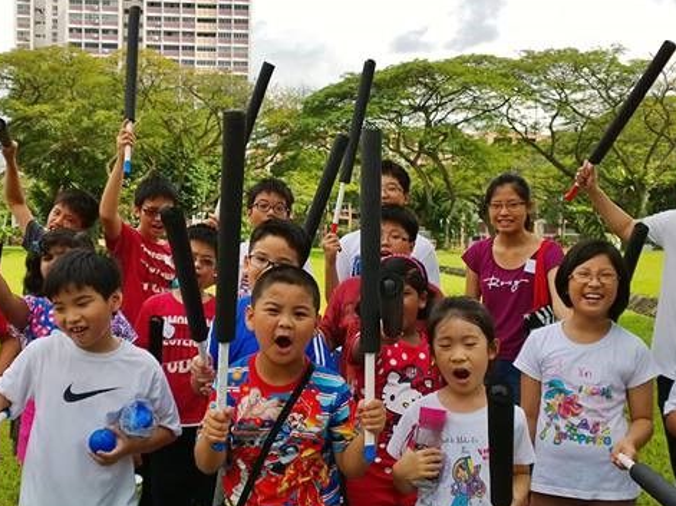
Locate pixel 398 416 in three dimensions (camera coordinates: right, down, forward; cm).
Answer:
(25, 68, 365)

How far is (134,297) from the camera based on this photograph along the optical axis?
16.5ft

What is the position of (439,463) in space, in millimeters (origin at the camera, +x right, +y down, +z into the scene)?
(351, 730, 3059)

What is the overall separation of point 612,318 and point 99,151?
39339mm

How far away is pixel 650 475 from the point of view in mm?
2496

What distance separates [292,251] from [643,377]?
62.9 inches

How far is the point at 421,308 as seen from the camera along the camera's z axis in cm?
397

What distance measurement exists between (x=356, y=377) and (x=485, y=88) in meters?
33.6

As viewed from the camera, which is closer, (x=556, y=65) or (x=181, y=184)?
(x=556, y=65)

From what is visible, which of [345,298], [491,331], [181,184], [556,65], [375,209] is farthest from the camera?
[181,184]

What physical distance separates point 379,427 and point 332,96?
34.5m

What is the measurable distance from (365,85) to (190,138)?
41.7 meters

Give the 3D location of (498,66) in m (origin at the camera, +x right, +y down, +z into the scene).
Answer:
(6.58, -7.68, 36.75)

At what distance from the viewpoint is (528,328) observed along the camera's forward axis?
4.51 meters

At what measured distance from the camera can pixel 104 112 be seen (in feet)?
134

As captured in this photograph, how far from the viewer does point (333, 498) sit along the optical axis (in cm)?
316

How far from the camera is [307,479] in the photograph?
3.09 meters

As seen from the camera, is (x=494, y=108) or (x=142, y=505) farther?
(x=494, y=108)

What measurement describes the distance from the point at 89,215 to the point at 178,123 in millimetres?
40155

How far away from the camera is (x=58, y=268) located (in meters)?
3.18

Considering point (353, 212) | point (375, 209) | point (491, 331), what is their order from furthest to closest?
1. point (353, 212)
2. point (491, 331)
3. point (375, 209)

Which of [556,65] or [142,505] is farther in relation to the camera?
[556,65]

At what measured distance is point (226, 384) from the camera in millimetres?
2924
